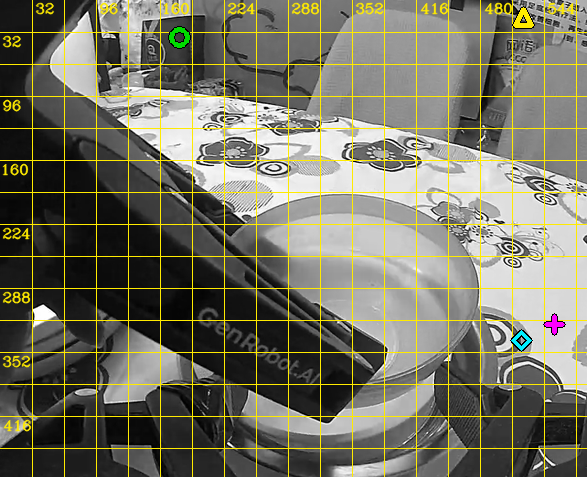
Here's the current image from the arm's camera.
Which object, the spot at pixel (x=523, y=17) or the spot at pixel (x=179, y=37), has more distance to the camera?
The spot at pixel (x=179, y=37).
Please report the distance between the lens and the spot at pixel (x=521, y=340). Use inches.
9 inches.
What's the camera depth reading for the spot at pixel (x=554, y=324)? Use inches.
10 inches.
